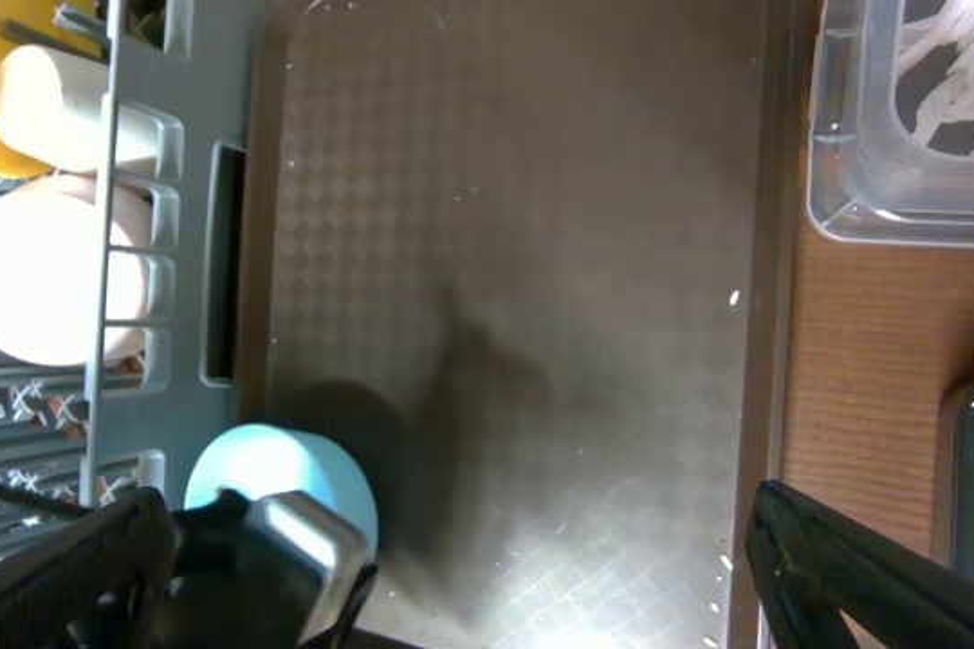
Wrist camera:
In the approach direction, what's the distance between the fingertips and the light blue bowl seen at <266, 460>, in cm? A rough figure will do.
19 cm.
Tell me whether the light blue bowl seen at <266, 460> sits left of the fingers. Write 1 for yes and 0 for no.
1
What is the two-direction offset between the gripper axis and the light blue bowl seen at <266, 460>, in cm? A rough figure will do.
10 cm to the left, 13 cm down.
